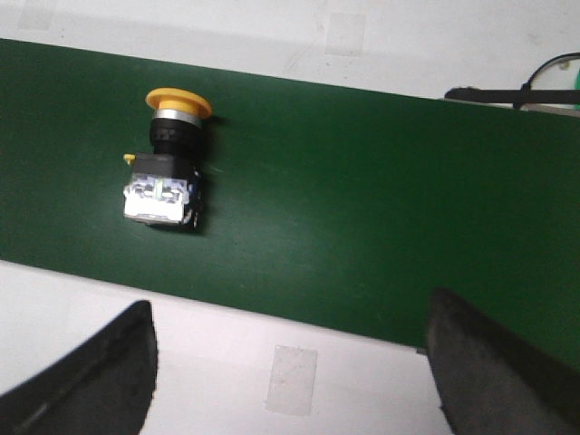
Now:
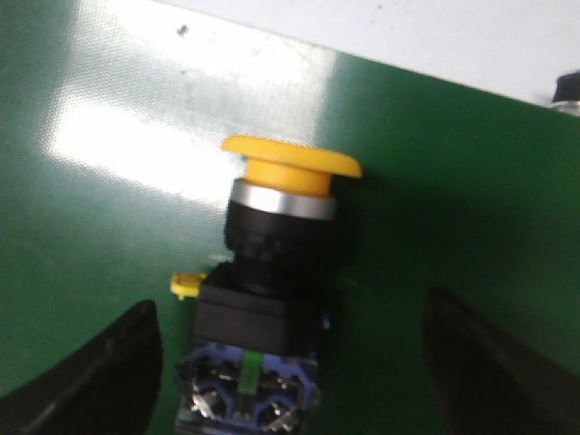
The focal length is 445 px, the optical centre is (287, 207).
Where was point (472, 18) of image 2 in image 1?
[399, 79]
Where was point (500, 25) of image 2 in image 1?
[416, 81]
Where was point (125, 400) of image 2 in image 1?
on the gripper
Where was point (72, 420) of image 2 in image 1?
on the gripper
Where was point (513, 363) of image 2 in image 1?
on the gripper
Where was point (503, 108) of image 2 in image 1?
[403, 102]
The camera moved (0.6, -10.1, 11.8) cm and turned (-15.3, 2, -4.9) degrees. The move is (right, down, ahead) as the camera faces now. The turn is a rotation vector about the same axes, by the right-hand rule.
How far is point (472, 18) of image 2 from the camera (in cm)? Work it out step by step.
Same point in image 1: (399, 79)
Lens distortion: small
Without the rotation = (399, 79) rotated by (15.3, -2, 4.9) degrees = (412, -51)
Shift in y = -51 - 18 = -69 px
Pixels from centre = -51 - 207 = -258 px
Depth = (focal length * move down - pixels from centre * move ahead) / shift = (445 * (-10.1) - (-258) * 11.8) / (-69) = (-4494.5 - (-3044.4)) / (-69) = -1450.1 / (-69) = 21.0 cm
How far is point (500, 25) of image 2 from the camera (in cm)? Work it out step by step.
Same point in image 1: (416, 81)
Lens distortion: small
Without the rotation = (416, 81) rotated by (15.3, -2, 4.9) degrees = (430, -46)
Shift in y = -46 - 25 = -71 px
Pixels from centre = -46 - 207 = -253 px
Depth = (focal length * move down - pixels from centre * move ahead) / shift = (445 * (-10.1) - (-253) * 11.8) / (-71) = (-4494.5 - (-2985.4)) / (-71) = -1509.1 / (-71) = 21.3 cm
